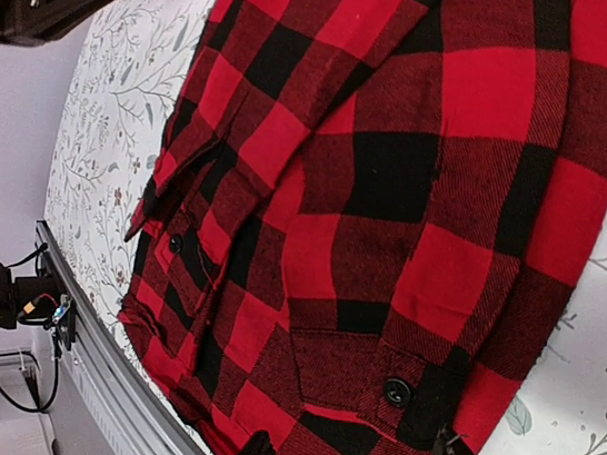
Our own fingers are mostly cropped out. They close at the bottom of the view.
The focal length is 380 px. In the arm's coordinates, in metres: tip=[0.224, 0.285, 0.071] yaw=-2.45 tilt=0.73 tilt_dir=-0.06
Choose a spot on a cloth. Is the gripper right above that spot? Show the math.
Cloth: pixel (371, 209)
Spot straight below the gripper: (420, 395)
Offset right in the picture ≈ -0.022 m
Offset up in the picture ≈ 0.070 m
Picture right, in the arm's axes = (cos(yaw), sin(yaw)) = (cos(-2.45), sin(-2.45)) = (-0.770, -0.638)
Picture up, in the arm's axes = (-sin(yaw), cos(yaw)) = (0.638, -0.770)
Move = offset right · picture right + offset up · picture up = -0.022 · (-0.770, -0.638) + 0.070 · (0.638, -0.770) = (0.062, -0.040) m
Goal = tip + move = (0.224, 0.285) + (0.062, -0.040) = (0.286, 0.245) m
Length of the move = √(0.062² + (-0.040)²) = 0.074 m
Lined up (within 0.02 m)? 0.074 ≥ 0.02, so no
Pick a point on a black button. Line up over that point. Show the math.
Black button: pixel (398, 393)
Spot straight below the gripper: (420, 395)
Offset right in the picture ≈ -0.008 m
Offset up in the picture ≈ -0.001 m
Picture right, in the arm's axes = (cos(yaw), sin(yaw)) = (cos(-2.45), sin(-2.45)) = (-0.770, -0.638)
Picture up, in the arm's axes = (-sin(yaw), cos(yaw)) = (0.638, -0.770)
Move = offset right · picture right + offset up · picture up = -0.008 · (-0.770, -0.638) + (-0.001) · (0.638, -0.770) = (0.006, 0.006) m
Goal = tip + move = (0.224, 0.285) + (0.006, 0.006) = (0.230, 0.291) m
Length of the move = √(0.006² + 0.006²) = 0.008 m
Lined up before the move (within 0.02 m)? 0.008 < 0.02, so yes
